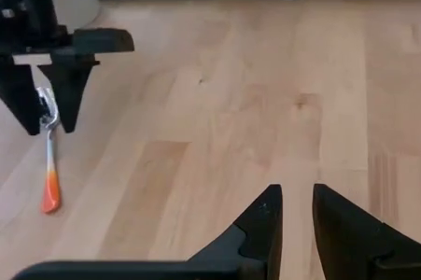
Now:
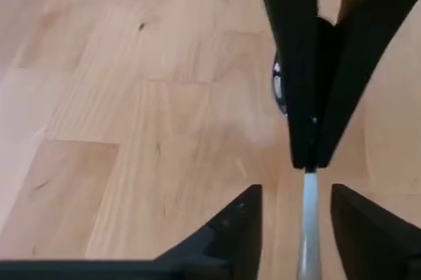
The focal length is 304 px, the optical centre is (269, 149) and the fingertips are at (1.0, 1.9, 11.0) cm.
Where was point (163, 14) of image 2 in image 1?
[213, 75]
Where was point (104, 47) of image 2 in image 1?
[180, 92]
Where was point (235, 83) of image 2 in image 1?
[251, 111]
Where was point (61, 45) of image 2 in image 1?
[156, 91]
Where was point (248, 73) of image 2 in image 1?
[259, 105]
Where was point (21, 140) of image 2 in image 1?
[136, 141]
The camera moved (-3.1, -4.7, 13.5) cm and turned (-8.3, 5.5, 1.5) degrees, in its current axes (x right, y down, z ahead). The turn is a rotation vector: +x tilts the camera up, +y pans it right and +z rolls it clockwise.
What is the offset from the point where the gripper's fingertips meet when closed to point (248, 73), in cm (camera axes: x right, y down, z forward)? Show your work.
Match in image 1: (259, 105)
Lens distortion: small
Without the rotation = (259, 105) rotated by (8.3, -5.5, -1.5) degrees = (227, 59)
Disparity in x = 227 - 248 = -21 px
Pixels from centre = 227 - 269 = -42 px
Depth = (focal length * move right - pixels from centre * move ahead) / disparity = (304 * (-3.1) - (-42) * 13.5) / (-21) = (-942.4 - (-567)) / (-21) = -375.4 / (-21) = 17.9 cm
Right of the camera = (x - centre x) * depth / focal length = (248 - 269) * 17.9 / 304 = -1.2 cm
Down from the camera = (y - centre y) * depth / focal length = (73 - 149) * 17.9 / 304 = -4.5 cm
From the fingertips = (right, down, depth) - fingertips = (-1.2, -4.5, 17.9) - (1.0, 1.9, 11.0) = (-2.2, -6.4, 6.9) cm
Between the fingers? no
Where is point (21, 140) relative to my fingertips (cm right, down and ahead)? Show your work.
Match in image 1: (136, 141)
Lens distortion: small
Without the rotation = (136, 141) rotated by (8.3, -5.5, -1.5) degrees = (97, 99)
Disparity in x = 97 - 21 = 76 px
Pixels from centre = 97 - 269 = -172 px
Depth = (focal length * move right - pixels from centre * move ahead) / disparity = (304 * (-3.1) - (-172) * 13.5) / 76 = (-942.4 - (-2322)) / 76 = 1379.6 / 76 = 18.2 cm
Right of the camera ~ -15.1 cm
Down from the camera ~ -0.6 cm
From the fingertips = (right, down, depth) - fingertips = (-15.1, -0.6, 18.2) - (1.0, 1.9, 11.0) = (-16.1, -2.5, 7.2) cm
Between the fingers? no
